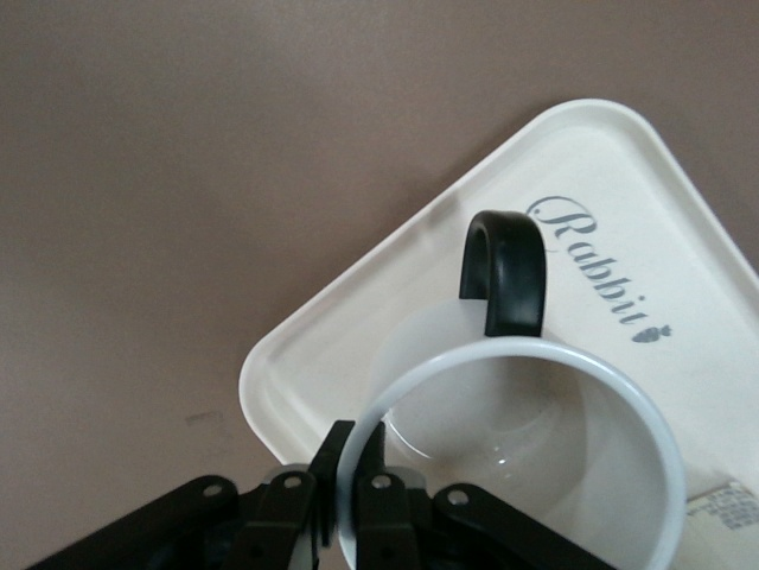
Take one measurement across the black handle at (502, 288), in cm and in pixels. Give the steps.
Actual size ~ 3.4 cm
Endpoints: (499, 336), (507, 211)
Size in the image = sqrt((507 - 499)**2 + (336 - 211)**2) = 125 px
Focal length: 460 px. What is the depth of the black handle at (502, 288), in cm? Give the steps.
Distance from the camera = focal length * actual size / size in the image = 460 * 3.4 / 125 = 12.5 cm
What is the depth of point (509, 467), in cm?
18.6
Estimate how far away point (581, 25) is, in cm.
19.2
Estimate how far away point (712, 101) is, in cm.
19.4
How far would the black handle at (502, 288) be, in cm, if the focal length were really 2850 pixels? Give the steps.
Distance from the camera = focal length * actual size / size in the image = 2850 * 3.4 / 125 = 77.5 cm
